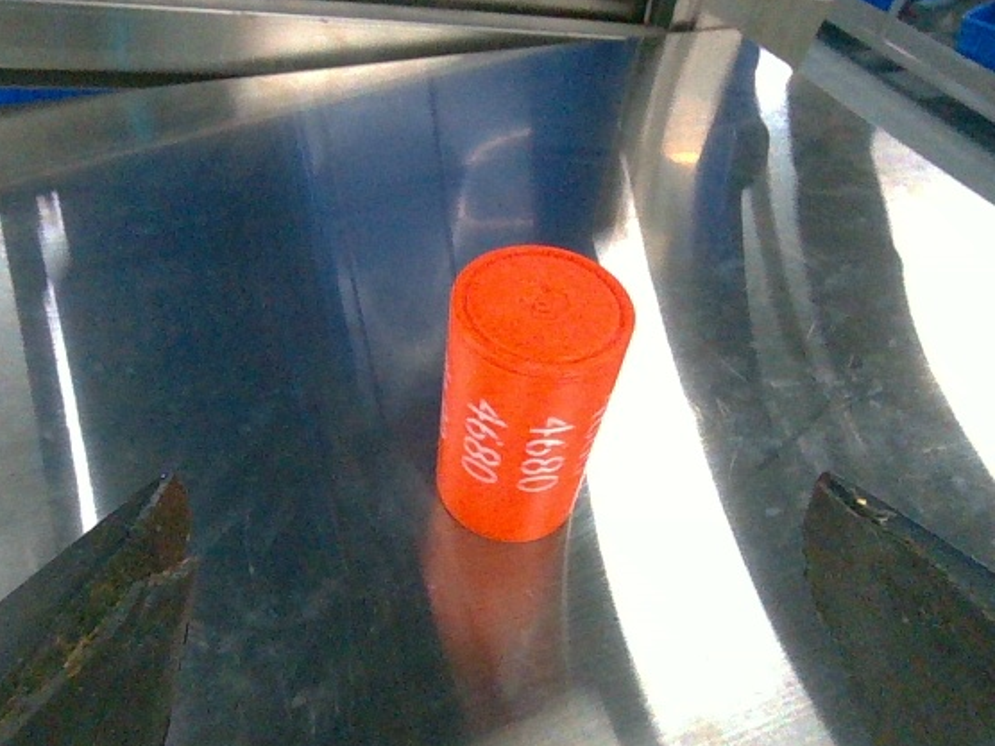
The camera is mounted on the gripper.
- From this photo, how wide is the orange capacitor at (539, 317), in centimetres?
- approximately 4.6 cm
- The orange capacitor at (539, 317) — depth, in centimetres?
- approximately 19.5 cm
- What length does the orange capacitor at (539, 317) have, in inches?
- approximately 3.7 in
